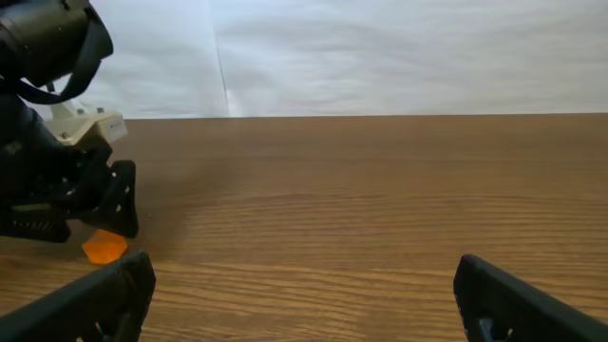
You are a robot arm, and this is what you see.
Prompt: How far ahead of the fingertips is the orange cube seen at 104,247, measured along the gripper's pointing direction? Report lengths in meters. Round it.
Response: It's 0.17 m.

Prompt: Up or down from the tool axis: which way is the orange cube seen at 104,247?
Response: It's down in the gripper's frame.

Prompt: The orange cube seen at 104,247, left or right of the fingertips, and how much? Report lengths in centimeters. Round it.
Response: 21 cm left, approximately.

